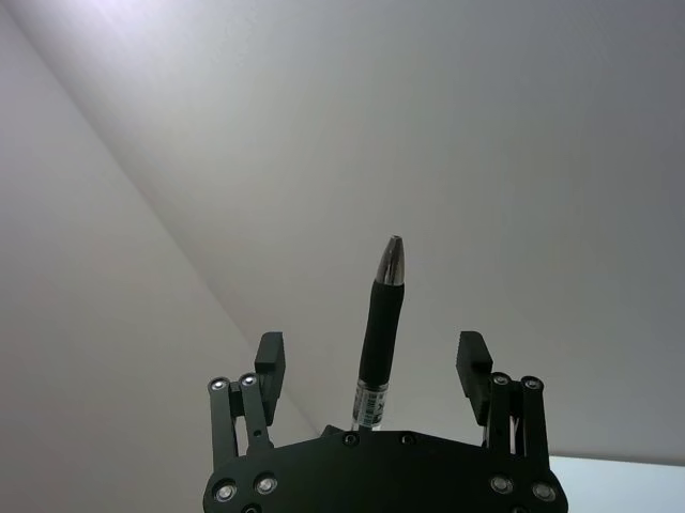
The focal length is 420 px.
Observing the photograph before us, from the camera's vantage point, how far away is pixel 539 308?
1.324 ft

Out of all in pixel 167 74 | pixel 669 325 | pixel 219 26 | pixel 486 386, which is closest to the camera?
pixel 486 386

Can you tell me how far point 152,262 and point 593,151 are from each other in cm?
71.3

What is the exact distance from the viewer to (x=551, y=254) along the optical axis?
367mm

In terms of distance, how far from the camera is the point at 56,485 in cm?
60.8

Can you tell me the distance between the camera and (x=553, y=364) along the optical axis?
42.8 centimetres

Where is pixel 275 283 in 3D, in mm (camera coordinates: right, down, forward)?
(-113, 45, 692)

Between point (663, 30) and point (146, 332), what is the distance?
772 mm

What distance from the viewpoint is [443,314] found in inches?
19.42

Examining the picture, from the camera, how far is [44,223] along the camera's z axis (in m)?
0.68

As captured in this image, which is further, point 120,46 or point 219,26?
point 120,46

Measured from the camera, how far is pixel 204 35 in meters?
0.50

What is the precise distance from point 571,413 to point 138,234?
728 mm

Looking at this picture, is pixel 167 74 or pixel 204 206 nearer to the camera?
pixel 167 74

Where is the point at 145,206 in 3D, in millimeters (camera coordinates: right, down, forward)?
(-374, -93, 786)

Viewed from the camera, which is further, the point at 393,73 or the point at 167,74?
the point at 167,74

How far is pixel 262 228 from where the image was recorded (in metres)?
0.63

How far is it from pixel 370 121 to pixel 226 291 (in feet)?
1.70

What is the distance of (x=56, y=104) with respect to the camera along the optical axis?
2.424 ft

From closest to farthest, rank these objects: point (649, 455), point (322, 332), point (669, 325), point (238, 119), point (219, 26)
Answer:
point (669, 325)
point (649, 455)
point (219, 26)
point (238, 119)
point (322, 332)

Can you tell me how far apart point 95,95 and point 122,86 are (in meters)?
0.14

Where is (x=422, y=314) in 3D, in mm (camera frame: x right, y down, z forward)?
(95, 71, 515)

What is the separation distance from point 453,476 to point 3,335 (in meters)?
0.74
